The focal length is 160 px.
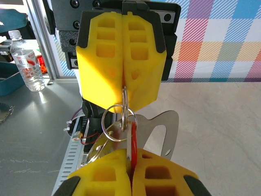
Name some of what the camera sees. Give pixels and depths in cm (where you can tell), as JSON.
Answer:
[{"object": "key", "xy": [133, 141], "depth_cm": 7.5}, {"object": "thin wire ring", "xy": [115, 122]}]

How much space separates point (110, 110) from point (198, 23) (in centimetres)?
66.7

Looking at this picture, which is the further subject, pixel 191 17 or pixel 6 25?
pixel 6 25

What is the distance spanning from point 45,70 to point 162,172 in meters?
0.828

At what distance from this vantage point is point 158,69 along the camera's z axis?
86 mm

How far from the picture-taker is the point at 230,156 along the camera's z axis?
424mm

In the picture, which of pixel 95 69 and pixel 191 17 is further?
pixel 191 17

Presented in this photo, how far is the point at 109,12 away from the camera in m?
0.102

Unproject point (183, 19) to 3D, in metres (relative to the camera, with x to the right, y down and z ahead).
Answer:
(0.207, -0.301, 0.602)

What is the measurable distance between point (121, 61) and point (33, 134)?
503 millimetres

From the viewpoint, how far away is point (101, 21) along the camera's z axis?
0.321 feet

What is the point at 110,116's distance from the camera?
0.463 m

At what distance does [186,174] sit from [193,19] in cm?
67.2

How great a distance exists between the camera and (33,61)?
58.5cm

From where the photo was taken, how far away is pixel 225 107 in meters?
0.577

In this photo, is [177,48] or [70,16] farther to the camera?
[177,48]

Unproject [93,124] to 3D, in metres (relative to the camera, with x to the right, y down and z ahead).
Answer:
(-0.096, 0.072, 0.441)

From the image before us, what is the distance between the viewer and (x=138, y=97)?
8.1cm
